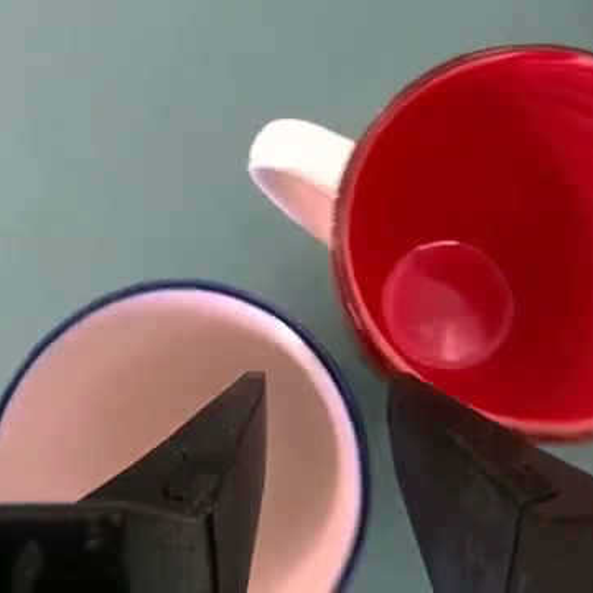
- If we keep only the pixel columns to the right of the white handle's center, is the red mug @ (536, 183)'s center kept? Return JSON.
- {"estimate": "yes"}
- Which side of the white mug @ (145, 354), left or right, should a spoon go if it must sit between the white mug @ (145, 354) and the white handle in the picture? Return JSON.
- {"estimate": "right"}
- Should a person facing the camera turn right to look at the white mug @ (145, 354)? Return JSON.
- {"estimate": "yes"}
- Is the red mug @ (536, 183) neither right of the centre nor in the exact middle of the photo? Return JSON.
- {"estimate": "no"}
